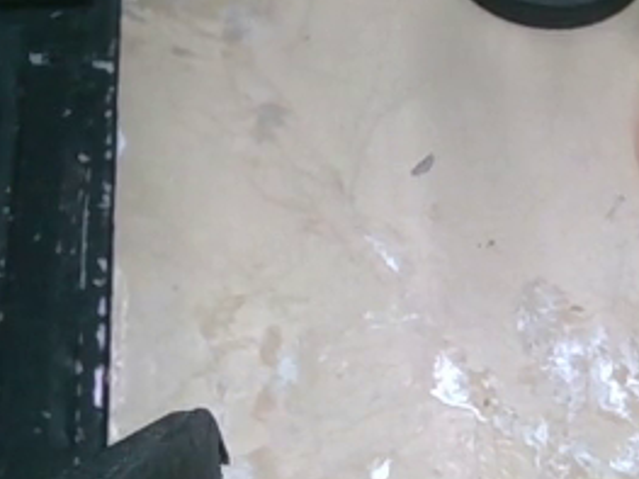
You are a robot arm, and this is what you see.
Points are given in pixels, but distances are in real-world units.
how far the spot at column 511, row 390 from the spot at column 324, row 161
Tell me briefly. Straight line: 5.6 in.
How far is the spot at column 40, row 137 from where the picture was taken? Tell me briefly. Close to 20.5 in.
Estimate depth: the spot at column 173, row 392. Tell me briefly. The spot at column 173, row 392 sits about 17.8 in away.
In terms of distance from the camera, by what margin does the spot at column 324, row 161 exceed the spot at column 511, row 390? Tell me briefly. Depth difference is 2.7 in.
